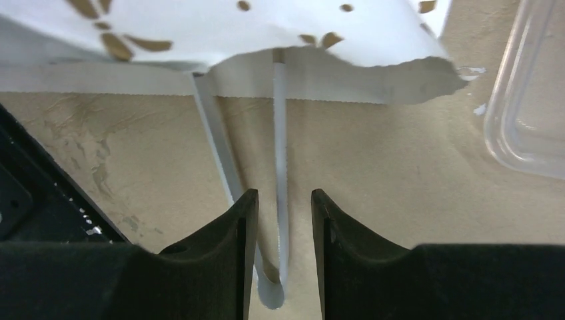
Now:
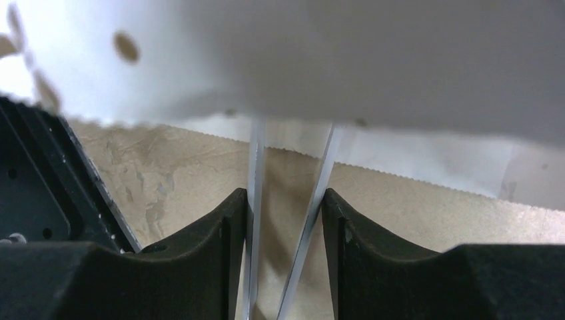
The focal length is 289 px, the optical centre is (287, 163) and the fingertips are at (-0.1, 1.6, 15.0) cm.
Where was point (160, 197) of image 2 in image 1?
[100, 161]
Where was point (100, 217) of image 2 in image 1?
[56, 185]
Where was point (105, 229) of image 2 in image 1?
[62, 194]
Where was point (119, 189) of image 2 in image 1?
[66, 159]
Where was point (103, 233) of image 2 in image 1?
[61, 197]
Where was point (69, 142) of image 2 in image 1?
[15, 126]
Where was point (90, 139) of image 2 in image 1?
[29, 120]
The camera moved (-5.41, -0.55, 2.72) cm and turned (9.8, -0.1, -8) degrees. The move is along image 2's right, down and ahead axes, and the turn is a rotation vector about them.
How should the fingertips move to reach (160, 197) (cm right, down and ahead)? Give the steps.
Match in image 1: (100, 161)
Lens distortion: small
With the camera's turn undone = (100, 161) rotated by (-9.8, 0.1, 8) degrees = (98, 184)
Disparity in x = 98 − 160 = -62 px
Pixels from centre = 98 − 287 = -189 px
Depth = (focal length × move right − pixels from centre × move ahead) ÷ disparity = (289 × (-5.41) − (-189) × 2.72) ÷ (-62) = (-1563.49 − (-514.08)) ÷ (-62) = -1049.41 ÷ (-62) = 16.9 cm
Right of the camera = (x − centre x) × depth ÷ focal length = (160 − 287) × 16.9 ÷ 289 = -7.4 cm
Down from the camera = (y − centre y) × depth ÷ focal length = (197 − 163) × 16.9 ÷ 289 = 2.0 cm
Offset = (right, down, depth) − fingertips = (-7.4, 2.0, 16.9) − (-0.1, 1.6, 15.0) = (-7.3, 0.4, 1.9) cm
If I closed now, would that point be between the fingertips? no
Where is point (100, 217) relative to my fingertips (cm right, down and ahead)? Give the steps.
Match in image 1: (56, 185)
Lens distortion: small
With the camera's turn undone = (56, 185) rotated by (-9.8, 0.1, 8) degrees = (48, 202)
Disparity in x = 48 − 100 = -52 px
Pixels from centre = 48 − 287 = -239 px
Depth = (focal length × move right − pixels from centre × move ahead) ÷ disparity = (289 × (-5.41) − (-239) × 2.72) ÷ (-52) = (-1563.49 − (-650.08)) ÷ (-52) = -913.41 ÷ (-52) = 17.6 cm
Right of the camera ≈ -11.6 cm
Down from the camera ≈ 3.3 cm
Offset = (right, down, depth) − fingertips = (-11.6, 3.3, 17.6) − (-0.1, 1.6, 15.0) = (-11.5, 1.7, 2.6) cm
If I closed now, would that point be between the fingertips? no
